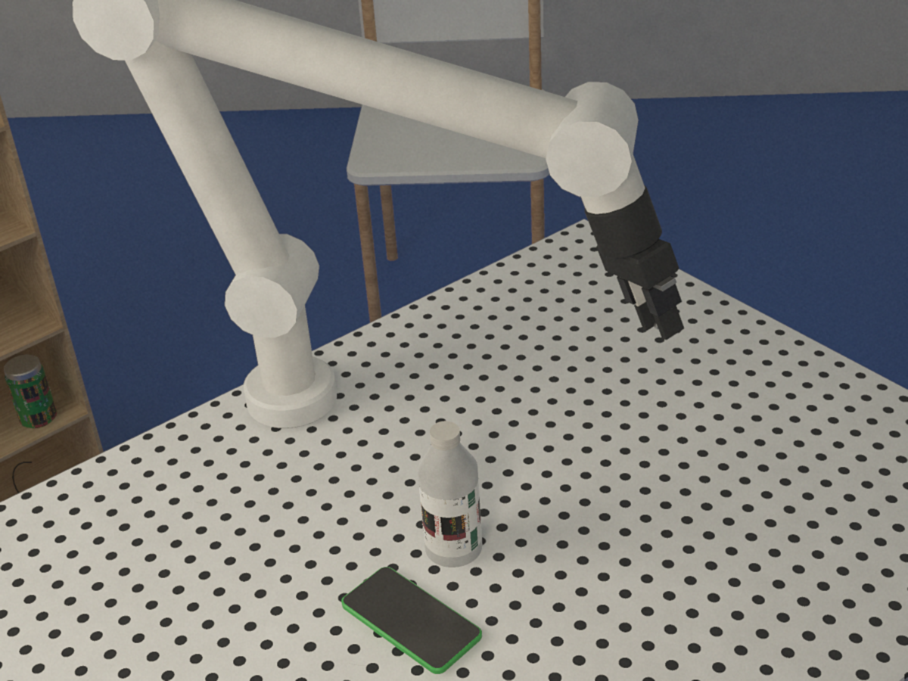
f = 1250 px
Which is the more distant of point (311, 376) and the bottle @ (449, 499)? point (311, 376)
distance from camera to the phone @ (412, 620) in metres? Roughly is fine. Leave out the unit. 1.3
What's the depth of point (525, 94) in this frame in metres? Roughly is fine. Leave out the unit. 1.3
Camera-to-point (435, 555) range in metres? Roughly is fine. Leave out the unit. 1.3
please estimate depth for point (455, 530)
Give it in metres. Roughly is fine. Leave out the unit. 1.3
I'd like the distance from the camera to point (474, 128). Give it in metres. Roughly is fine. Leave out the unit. 1.3
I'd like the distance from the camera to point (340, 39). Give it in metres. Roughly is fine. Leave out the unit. 1.3
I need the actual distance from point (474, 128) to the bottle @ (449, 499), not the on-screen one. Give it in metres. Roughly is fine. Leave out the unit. 0.4
